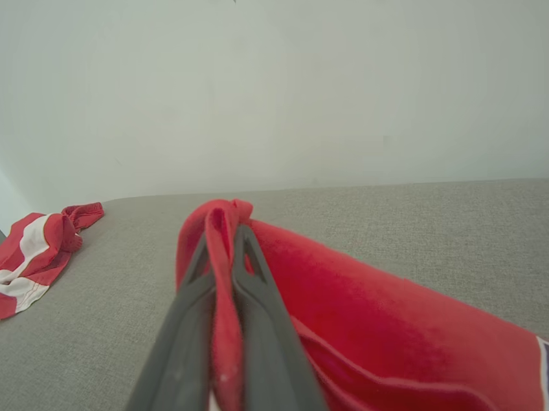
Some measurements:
> How far away from the viewer does pixel [539, 244] sit in cm? Just the number.
25.1
> I need to know: is pixel [41, 336] nearer the camera than pixel [538, 327] is?
No.
> Please compare pixel [149, 262] and pixel [437, 91] and say which is nearer to the camera.
pixel [149, 262]
> Camera distance of pixel [274, 200] in cm? Just the number.
41.3
